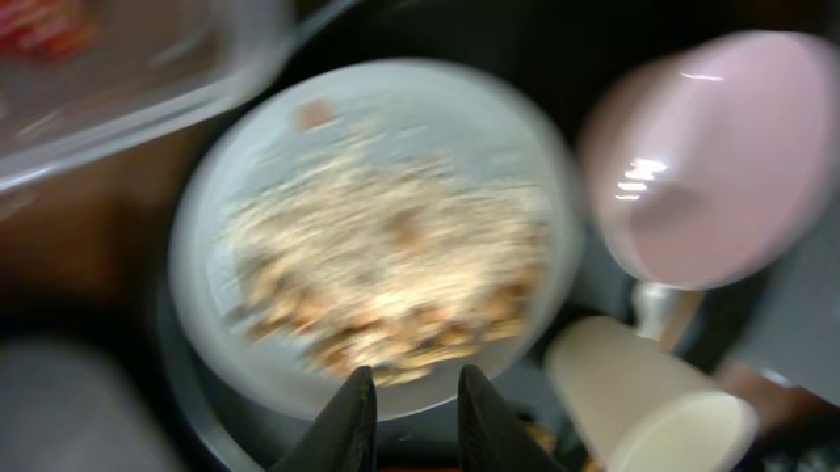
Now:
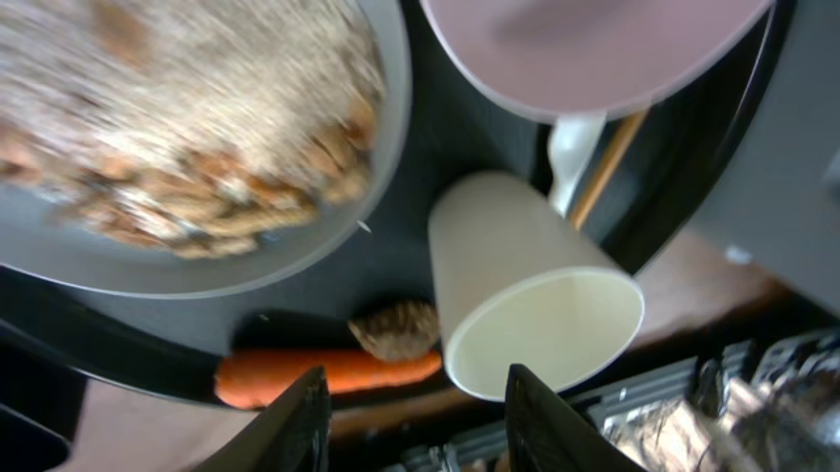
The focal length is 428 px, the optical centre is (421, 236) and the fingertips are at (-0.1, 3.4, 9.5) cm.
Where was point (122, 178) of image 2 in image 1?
[361, 327]
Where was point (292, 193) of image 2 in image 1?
[463, 335]
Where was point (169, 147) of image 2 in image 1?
[404, 305]
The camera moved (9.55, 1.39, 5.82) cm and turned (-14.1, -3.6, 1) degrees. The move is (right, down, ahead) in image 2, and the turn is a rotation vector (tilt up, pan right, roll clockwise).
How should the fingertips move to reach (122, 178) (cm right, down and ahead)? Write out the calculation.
In image 1: (361, 327)
Lens distortion: small
Without the rotation = (361, 327) rotated by (14.1, 3.6, -1) degrees = (390, 221)
Shift in x = 390 − 122 = 268 px
Pixels from centre = 390 − 421 = -31 px
Depth = (focal length × move right − pixels from centre × move ahead) / shift = (428 × 9.55 − (-31) × 5.82) / 268 = (4087.4 − (-180.42)) / 268 = 4267.82 / 268 = 15.9 cm
Right of the camera = (x − centre x) × depth / focal length = (122 − 421) × 15.9 / 428 = -11.1 cm
Down from the camera = (y − centre y) × depth / focal length = (178 − 236) × 15.9 / 428 = -2.2 cm
From the fingertips = (right, down, depth) − fingertips = (-11.1, -2.2, 15.9) − (-0.1, 3.4, 9.5) = (-11.0, -5.6, 6.4) cm
Would the fingertips close on that exact spot? no
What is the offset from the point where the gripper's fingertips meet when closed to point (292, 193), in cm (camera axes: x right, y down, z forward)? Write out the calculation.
In image 1: (463, 335)
Lens distortion: small
Without the rotation = (463, 335) rotated by (14.1, 3.6, -1) degrees = (490, 227)
Shift in x = 490 − 292 = 198 px
Pixels from centre = 490 − 421 = 69 px
Depth = (focal length × move right − pixels from centre × move ahead) / shift = (428 × 9.55 − 69 × 5.82) / 198 = (4087.4 − 401.58) / 198 = 3685.82 / 198 = 18.6 cm
Right of the camera = (x − centre x) × depth / focal length = (292 − 421) × 18.6 / 428 = -5.6 cm
Down from the camera = (y − centre y) × depth / focal length = (193 − 236) × 18.6 / 428 = -1.9 cm
From the fingertips = (right, down, depth) − fingertips = (-5.6, -1.9, 18.6) − (-0.1, 3.4, 9.5) = (-5.5, -5.3, 9.1) cm
Would the fingertips close on that exact spot? no
